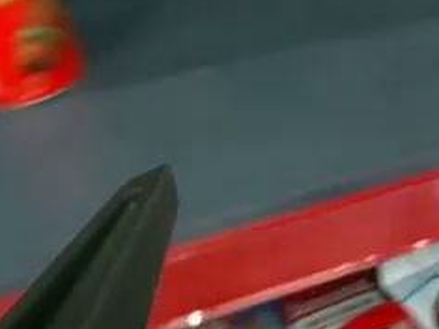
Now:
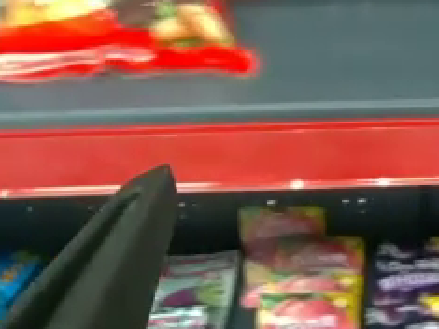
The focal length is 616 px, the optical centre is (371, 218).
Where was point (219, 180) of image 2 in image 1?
out of view
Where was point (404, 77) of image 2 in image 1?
out of view
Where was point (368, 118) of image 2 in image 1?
out of view
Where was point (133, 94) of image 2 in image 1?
out of view
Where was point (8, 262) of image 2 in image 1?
out of view
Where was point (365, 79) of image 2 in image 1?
out of view
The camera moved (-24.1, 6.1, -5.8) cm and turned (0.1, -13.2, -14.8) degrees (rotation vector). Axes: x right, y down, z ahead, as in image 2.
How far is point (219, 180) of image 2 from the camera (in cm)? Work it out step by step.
In image 1: out of view, so can't triangulate
Depth ≈ 36.1 cm
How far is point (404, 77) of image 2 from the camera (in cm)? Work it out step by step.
In image 1: out of view, so can't triangulate
Depth ≈ 37.4 cm
